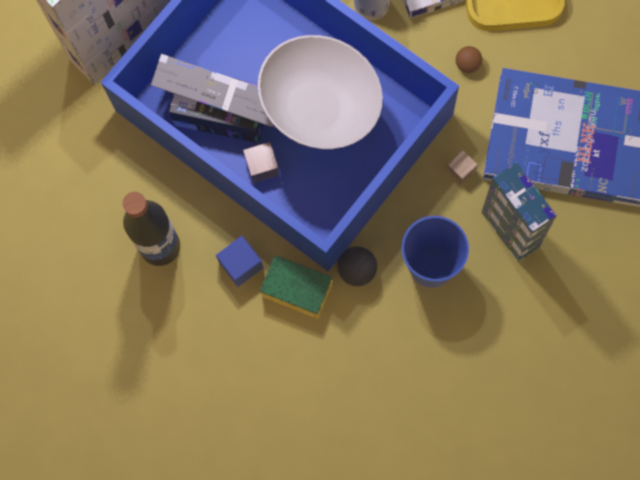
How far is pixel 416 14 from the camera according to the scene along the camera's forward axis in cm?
203.6

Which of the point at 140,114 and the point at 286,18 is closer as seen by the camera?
the point at 140,114

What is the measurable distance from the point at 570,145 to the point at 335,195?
1.131 feet

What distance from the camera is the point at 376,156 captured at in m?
1.99

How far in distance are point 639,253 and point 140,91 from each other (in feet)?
2.51

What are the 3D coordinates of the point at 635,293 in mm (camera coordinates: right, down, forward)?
(447, 76, 1932)

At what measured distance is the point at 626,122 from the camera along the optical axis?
1.96m

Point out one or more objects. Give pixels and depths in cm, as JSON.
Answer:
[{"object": "block", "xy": [239, 261], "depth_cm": 191.2}, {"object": "cube", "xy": [461, 167], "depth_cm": 195.2}]

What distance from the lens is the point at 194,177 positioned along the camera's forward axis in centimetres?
199.3

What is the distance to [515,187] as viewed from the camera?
179.2 centimetres

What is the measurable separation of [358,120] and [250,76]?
211 mm

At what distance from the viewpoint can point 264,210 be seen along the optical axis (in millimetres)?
1882

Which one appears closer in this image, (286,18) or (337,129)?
(337,129)

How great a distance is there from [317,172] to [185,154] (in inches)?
7.72

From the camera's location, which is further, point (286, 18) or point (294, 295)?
point (286, 18)

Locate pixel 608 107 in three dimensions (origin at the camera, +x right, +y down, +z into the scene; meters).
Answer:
(0.416, -0.191, 1.968)

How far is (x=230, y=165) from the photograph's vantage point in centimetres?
199.3

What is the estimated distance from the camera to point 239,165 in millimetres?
1992
